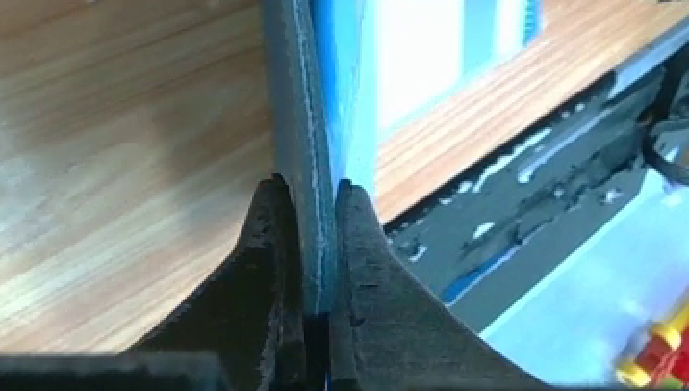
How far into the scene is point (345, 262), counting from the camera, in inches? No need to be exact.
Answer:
4 inches
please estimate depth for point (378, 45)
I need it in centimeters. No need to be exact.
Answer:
18 centimeters
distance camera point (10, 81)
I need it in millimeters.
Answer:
133 millimeters
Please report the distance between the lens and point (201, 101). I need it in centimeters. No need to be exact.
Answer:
17 centimeters
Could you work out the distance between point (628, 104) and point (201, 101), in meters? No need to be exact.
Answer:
0.26 meters
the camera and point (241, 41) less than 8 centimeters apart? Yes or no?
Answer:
No
